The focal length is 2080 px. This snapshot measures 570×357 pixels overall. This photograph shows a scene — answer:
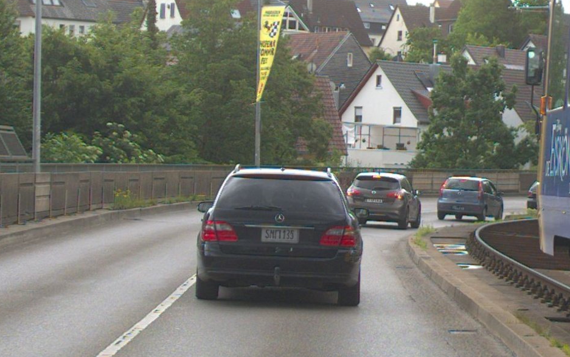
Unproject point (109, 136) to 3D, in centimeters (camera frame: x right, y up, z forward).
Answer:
(-658, 157, 7826)

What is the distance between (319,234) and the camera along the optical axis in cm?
2140

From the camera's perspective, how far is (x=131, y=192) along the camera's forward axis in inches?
2033

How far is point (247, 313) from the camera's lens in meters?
21.0

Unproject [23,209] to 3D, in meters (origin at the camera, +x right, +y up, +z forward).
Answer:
(-4.44, -0.53, 35.58)

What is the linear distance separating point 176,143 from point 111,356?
62.5 metres

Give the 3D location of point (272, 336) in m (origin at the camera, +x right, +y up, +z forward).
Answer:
(-0.11, -1.39, 18.40)

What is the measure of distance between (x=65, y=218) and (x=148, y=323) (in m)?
21.9

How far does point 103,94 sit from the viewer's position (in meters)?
78.6

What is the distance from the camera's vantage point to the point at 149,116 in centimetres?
7797

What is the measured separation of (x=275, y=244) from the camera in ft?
69.1

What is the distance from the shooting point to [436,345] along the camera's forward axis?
18120 millimetres

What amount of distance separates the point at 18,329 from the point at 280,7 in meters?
59.9

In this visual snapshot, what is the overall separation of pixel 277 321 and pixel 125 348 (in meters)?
3.93

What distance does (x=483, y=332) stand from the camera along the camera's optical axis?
19796 mm

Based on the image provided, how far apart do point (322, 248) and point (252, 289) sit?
890 millimetres

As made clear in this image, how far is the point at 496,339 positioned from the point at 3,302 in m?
5.50

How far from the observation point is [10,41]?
2872 inches
